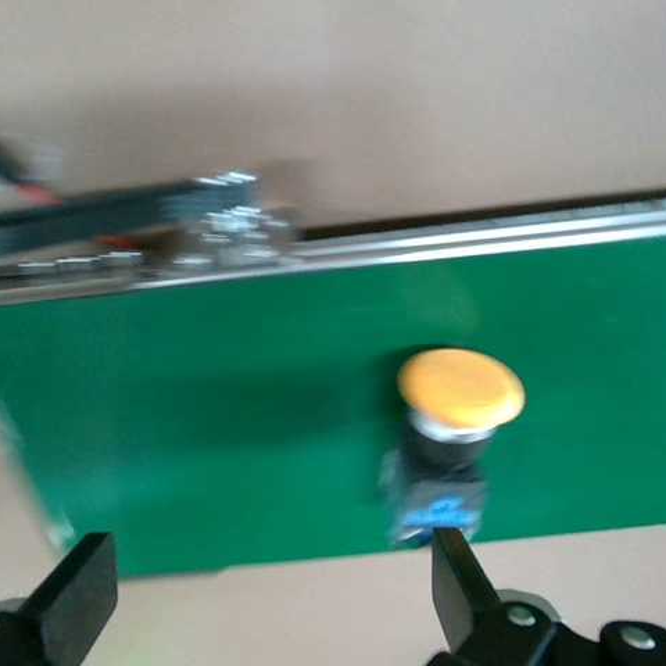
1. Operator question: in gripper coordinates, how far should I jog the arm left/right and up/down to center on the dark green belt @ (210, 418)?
Left: 3.0 centimetres, up: 2.6 centimetres
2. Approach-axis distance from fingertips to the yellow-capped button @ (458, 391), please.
3.5 centimetres
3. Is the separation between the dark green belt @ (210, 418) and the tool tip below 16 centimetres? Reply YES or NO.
YES
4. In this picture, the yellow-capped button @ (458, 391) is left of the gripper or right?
Right
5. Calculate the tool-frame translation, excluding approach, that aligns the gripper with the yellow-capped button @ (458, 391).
Right: 6.4 centimetres, up: 4.0 centimetres
